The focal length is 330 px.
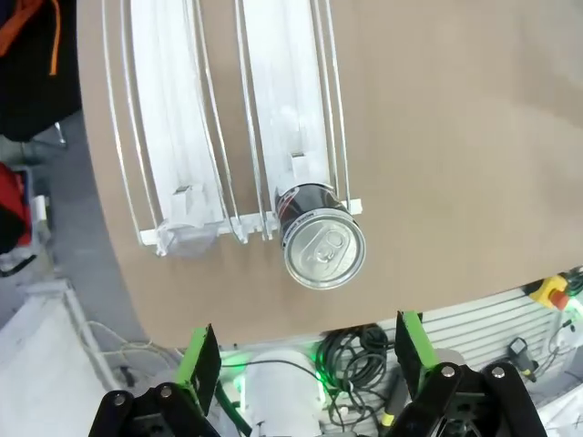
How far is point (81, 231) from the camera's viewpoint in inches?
49.73

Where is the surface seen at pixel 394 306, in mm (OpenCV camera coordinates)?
(129, 95, 420)

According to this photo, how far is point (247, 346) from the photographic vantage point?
574mm

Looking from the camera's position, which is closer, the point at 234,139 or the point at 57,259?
the point at 234,139

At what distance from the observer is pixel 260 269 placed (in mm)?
378

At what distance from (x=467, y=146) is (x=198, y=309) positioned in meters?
0.384

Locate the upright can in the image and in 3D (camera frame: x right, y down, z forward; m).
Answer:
(324, 248), at (0.017, 0.009, 0.213)

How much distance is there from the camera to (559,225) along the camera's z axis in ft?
1.341

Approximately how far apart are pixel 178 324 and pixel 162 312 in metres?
0.025

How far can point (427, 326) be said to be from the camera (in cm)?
61.5

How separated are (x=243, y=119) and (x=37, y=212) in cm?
127.0

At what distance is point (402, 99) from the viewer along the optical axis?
32.2cm

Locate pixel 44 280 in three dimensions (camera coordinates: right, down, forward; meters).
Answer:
(-1.293, 0.234, 1.317)

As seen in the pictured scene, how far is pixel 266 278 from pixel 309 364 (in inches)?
10.99

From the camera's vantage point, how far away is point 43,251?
126.5cm

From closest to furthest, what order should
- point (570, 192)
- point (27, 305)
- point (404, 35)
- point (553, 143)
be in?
1. point (404, 35)
2. point (553, 143)
3. point (570, 192)
4. point (27, 305)

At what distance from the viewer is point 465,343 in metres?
0.653

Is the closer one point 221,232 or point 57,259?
point 221,232
